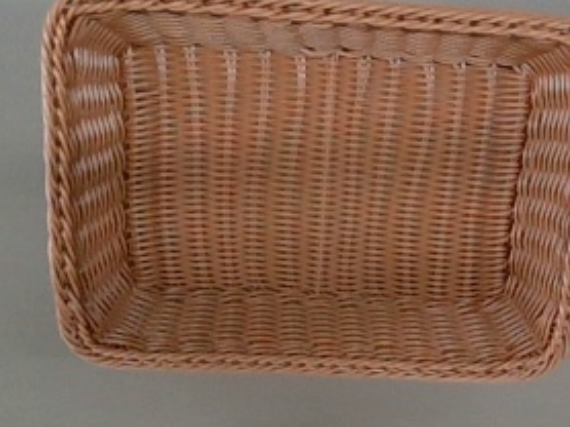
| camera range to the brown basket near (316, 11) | 0.470 meters. |
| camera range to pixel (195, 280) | 0.577 meters. |
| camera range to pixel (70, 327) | 0.524 meters. |
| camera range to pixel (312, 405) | 0.611 meters. |
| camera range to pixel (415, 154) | 0.550 meters. |
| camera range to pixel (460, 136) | 0.547 meters. |
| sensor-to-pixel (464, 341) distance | 0.552 meters. |
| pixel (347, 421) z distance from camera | 0.615 meters. |
